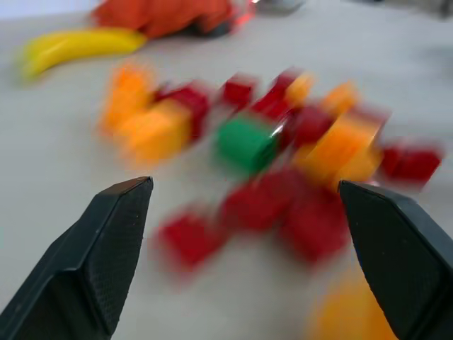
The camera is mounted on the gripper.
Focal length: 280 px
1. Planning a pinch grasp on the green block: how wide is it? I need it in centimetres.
About 4.6 cm.
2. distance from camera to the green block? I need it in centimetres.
About 19.2 cm.
